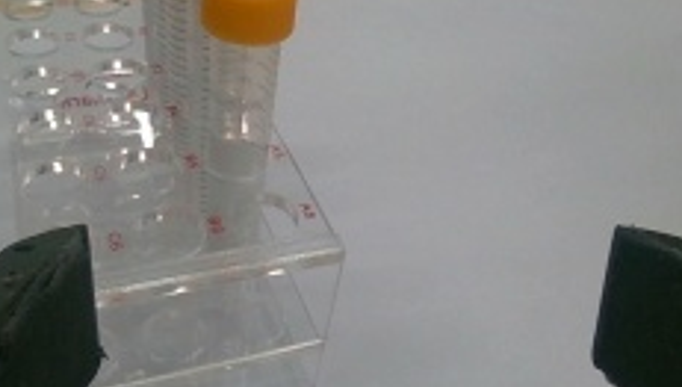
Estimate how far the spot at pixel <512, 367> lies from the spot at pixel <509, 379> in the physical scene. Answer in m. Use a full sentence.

As the crow flies, the spot at pixel <509, 379> to the spot at pixel <512, 367> is 0.006 meters.

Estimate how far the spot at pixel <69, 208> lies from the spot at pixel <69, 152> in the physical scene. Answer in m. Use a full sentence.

As the crow flies, the spot at pixel <69, 152> to the spot at pixel <69, 208> is 0.023 meters.

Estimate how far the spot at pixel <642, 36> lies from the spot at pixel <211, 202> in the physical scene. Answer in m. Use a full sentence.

As the crow flies, the spot at pixel <211, 202> to the spot at pixel <642, 36> is 0.368 meters.

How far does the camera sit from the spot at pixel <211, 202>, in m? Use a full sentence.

The estimated depth of the spot at pixel <211, 202> from the camera is 0.161 meters.

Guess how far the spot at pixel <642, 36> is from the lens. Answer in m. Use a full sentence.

Along the camera's viewing axis, the spot at pixel <642, 36> is 0.437 meters out.

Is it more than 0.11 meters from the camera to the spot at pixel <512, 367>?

yes

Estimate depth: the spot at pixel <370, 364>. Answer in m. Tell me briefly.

The spot at pixel <370, 364> sits 0.214 meters from the camera.

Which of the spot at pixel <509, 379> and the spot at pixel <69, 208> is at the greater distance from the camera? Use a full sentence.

Of the spot at pixel <509, 379> and the spot at pixel <69, 208>, the one sitting further away is the spot at pixel <509, 379>.

